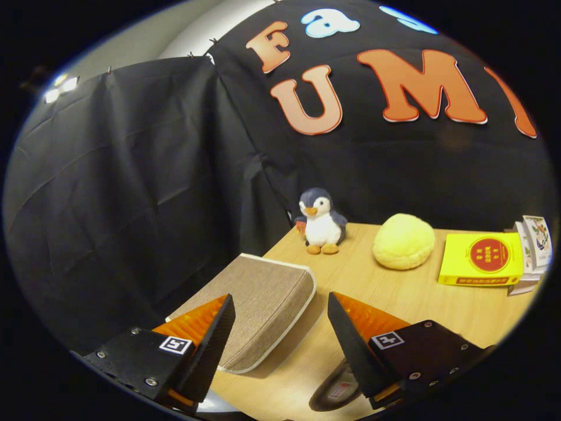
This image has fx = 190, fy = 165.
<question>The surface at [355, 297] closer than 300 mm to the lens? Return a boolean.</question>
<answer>False</answer>
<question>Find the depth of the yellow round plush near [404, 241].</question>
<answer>382 mm or so.</answer>
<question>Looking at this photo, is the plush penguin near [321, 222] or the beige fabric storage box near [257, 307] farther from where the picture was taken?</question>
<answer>The plush penguin is the more distant one.</answer>
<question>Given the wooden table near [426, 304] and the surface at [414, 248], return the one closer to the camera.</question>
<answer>That's the wooden table near [426, 304].</answer>
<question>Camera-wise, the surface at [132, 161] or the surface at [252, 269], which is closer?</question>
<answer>The surface at [252, 269] is closer.</answer>
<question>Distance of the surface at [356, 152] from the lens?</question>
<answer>645 mm or so.</answer>
